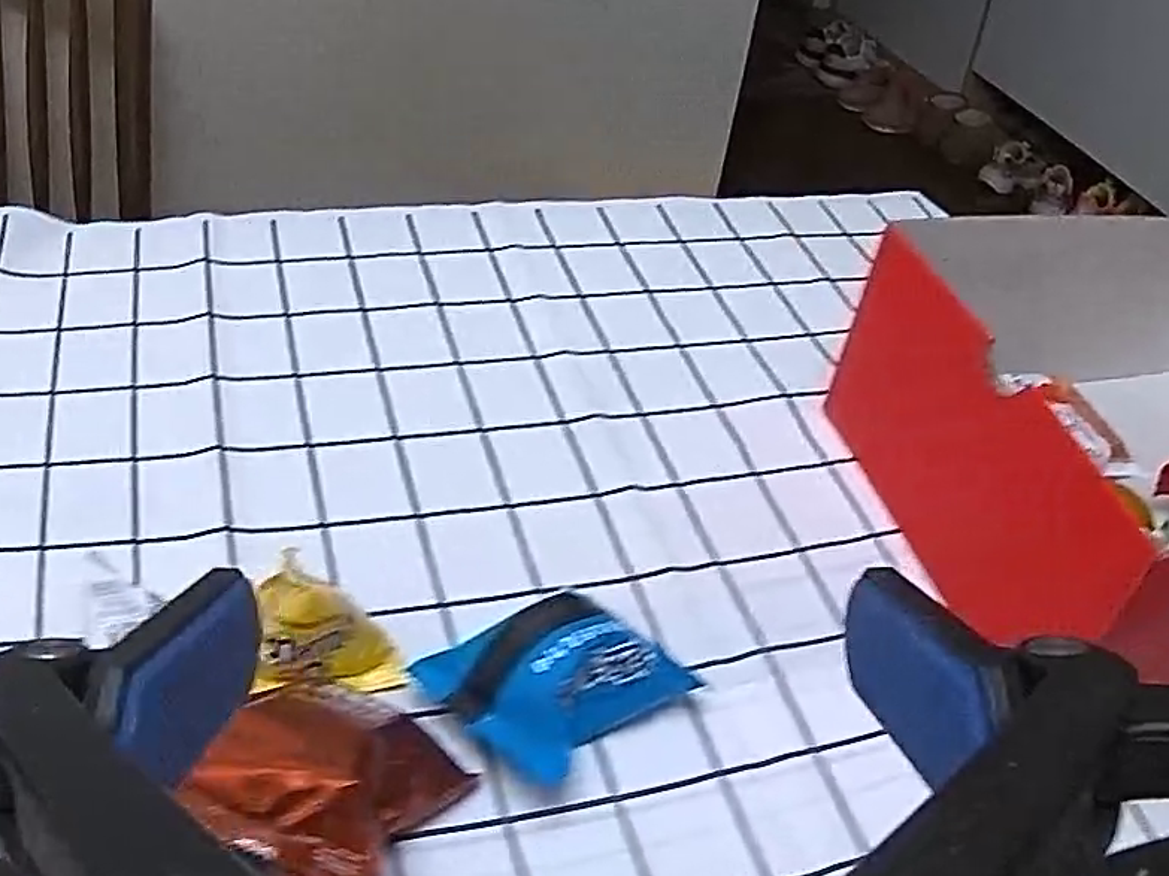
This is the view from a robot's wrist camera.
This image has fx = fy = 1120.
For a vector drawn from the blue packet at pixel x=553, y=675 to the yellow packet at pixel x=312, y=627 in image coordinates, does its horizontal component point left or right?
left
To centre the red box at pixel x=1159, y=317 in the frame, would a right or left pan of the camera help?
right
Once the photo is flipped top to bottom, which side of the frame holds the red box at pixel x=1159, y=317, right or left?
right
Picture this frame reflected across its vertical center line. On which side of the blue packet at pixel x=553, y=675, right or left, does the yellow packet at pixel x=312, y=627 land?
right
